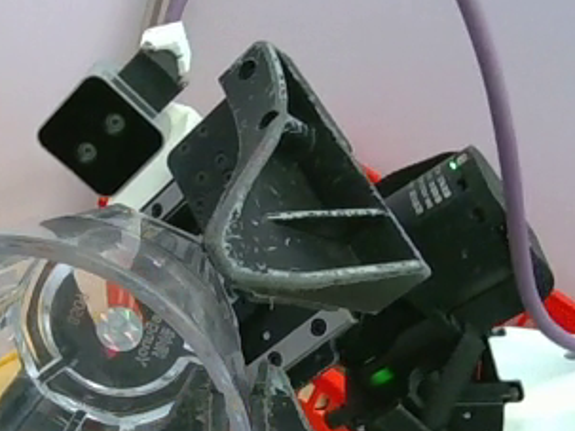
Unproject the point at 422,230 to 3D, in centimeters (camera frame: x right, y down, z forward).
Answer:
(5.3, 0.7, 30.2)

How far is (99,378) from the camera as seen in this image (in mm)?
169

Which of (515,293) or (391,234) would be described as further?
(515,293)

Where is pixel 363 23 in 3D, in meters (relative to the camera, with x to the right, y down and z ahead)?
(0.078, -0.199, 0.807)

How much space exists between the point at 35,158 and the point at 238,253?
2.441 ft

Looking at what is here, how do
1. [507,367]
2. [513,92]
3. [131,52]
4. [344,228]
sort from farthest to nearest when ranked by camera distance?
[131,52] → [513,92] → [507,367] → [344,228]

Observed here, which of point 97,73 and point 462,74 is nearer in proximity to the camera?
point 97,73

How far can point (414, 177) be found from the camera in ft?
1.11

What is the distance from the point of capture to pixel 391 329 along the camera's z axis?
0.33 m

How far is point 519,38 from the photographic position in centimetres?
74.4

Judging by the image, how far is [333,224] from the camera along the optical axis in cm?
21.9

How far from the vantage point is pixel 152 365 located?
0.556 ft

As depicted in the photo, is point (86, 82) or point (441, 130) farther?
point (441, 130)

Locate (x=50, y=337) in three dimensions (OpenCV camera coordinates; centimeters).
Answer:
(-5.5, 2.8, 16.7)

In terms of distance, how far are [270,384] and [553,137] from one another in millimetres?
682

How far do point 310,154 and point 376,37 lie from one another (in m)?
0.59

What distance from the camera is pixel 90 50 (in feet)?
2.77

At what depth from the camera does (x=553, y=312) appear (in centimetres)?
73.6

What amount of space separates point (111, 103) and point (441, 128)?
0.55m

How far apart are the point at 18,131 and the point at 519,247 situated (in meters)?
0.65

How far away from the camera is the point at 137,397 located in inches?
6.63

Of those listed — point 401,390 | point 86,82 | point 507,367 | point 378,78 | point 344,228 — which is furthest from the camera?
point 378,78

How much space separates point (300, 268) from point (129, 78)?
150mm
